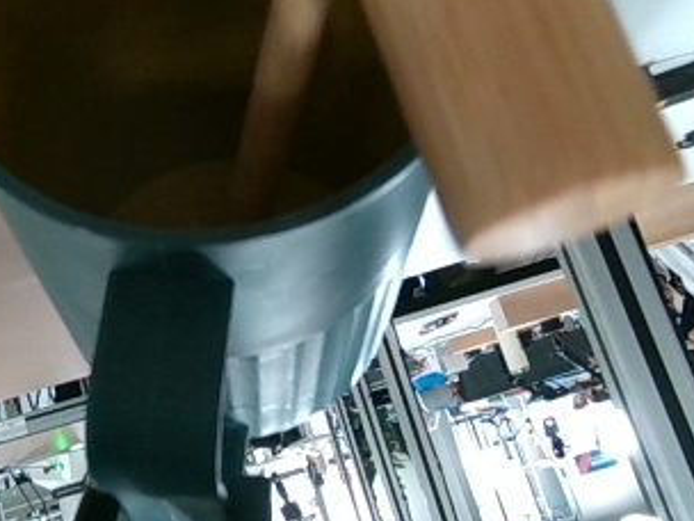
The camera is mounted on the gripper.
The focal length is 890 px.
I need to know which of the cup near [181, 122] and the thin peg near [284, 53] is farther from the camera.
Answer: cup
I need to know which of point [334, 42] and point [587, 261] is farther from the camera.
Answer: point [587, 261]
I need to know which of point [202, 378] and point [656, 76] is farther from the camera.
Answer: point [656, 76]
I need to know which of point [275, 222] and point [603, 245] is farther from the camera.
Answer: point [603, 245]
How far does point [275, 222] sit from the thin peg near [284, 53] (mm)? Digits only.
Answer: 36
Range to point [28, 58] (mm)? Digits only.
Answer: 146
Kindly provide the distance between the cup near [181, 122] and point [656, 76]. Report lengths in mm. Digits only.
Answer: 990
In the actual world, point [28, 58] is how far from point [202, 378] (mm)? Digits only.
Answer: 72
